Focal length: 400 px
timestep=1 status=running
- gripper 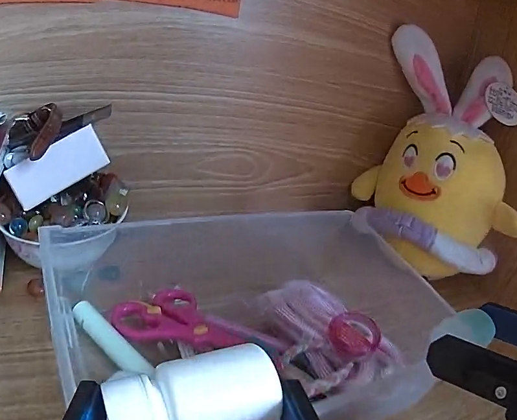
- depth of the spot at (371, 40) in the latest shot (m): 0.40
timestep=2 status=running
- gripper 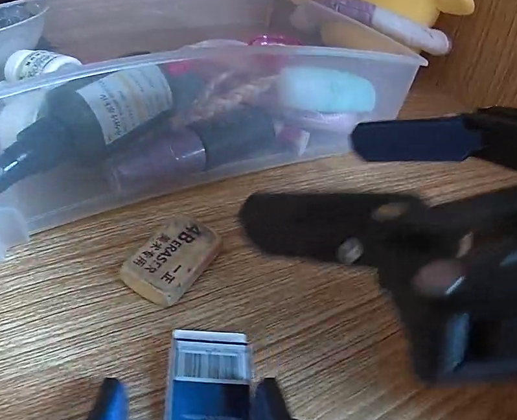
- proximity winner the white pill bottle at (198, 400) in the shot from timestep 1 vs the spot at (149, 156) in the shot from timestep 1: white pill bottle at (198, 400) in the shot from timestep 1
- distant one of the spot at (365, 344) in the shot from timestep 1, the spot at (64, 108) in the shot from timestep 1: spot at (64, 108) in the shot from timestep 1
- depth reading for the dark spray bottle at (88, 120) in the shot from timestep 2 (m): 0.14
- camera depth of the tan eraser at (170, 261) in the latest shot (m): 0.15
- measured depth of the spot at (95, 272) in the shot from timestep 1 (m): 0.26
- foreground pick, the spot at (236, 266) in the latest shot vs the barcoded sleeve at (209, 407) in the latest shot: barcoded sleeve at (209, 407) in the latest shot
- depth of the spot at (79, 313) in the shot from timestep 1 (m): 0.24
